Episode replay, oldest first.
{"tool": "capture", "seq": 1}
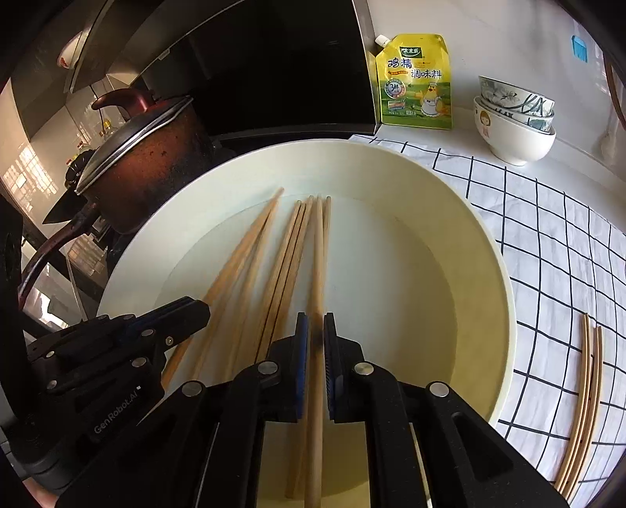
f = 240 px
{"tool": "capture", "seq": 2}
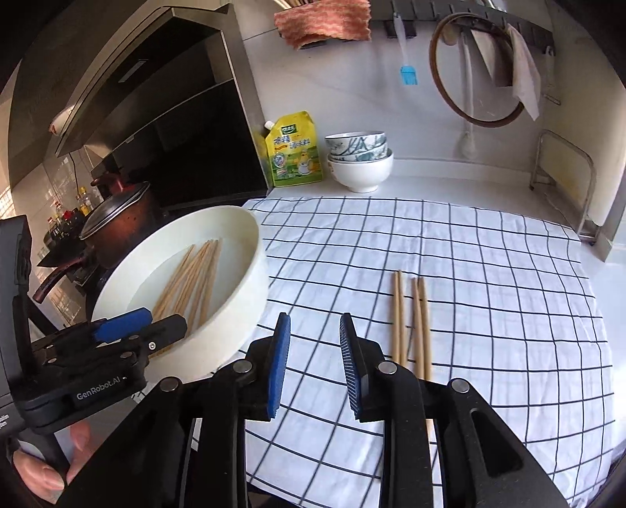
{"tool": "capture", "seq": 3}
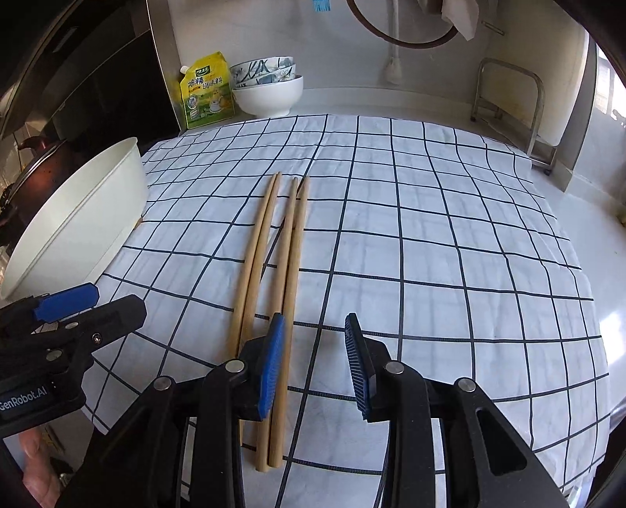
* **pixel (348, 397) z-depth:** 10.8 centimetres
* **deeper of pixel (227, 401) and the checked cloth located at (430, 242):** the checked cloth located at (430, 242)
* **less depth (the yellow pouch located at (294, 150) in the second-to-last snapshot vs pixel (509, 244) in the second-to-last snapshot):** pixel (509, 244) in the second-to-last snapshot
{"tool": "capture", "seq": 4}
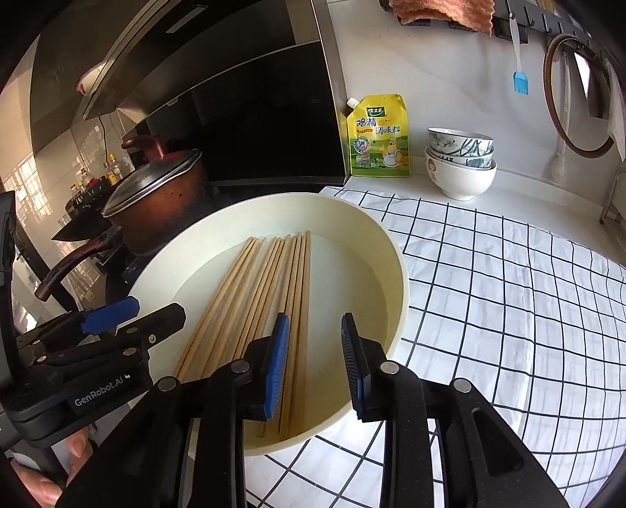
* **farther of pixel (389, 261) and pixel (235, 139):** pixel (235, 139)
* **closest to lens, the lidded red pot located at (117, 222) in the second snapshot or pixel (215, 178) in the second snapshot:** the lidded red pot located at (117, 222) in the second snapshot
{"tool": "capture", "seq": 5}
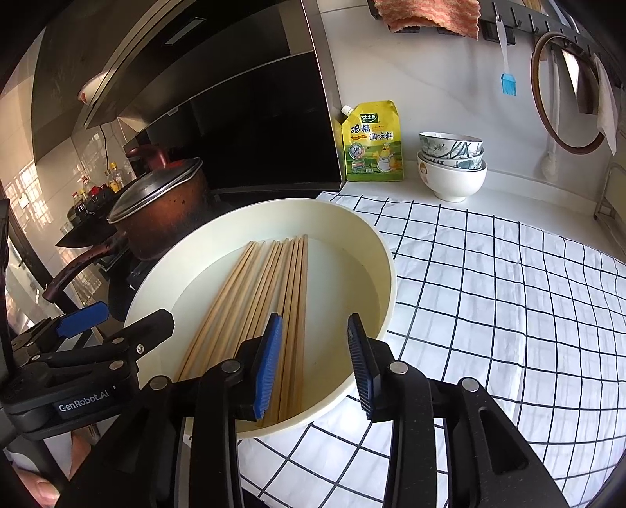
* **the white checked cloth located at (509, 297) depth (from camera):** 21.5 centimetres
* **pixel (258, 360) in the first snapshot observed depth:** 14.6 centimetres
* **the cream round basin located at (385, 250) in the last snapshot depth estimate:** 19.7 centimetres
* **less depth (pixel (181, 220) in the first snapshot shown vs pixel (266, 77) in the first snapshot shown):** pixel (181, 220) in the first snapshot shown
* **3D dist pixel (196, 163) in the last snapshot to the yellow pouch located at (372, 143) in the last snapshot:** 33.9 centimetres
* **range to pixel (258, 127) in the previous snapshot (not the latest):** 44.1 centimetres
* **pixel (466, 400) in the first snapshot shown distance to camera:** 8.2 centimetres
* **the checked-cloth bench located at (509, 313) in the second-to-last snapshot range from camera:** 19.6 centimetres
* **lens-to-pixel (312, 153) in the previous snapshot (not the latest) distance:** 44.6 centimetres
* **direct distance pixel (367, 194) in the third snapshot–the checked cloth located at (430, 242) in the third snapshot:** 7.3 centimetres
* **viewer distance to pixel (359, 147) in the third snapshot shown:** 26.8 centimetres
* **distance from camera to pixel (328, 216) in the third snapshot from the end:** 19.1 centimetres
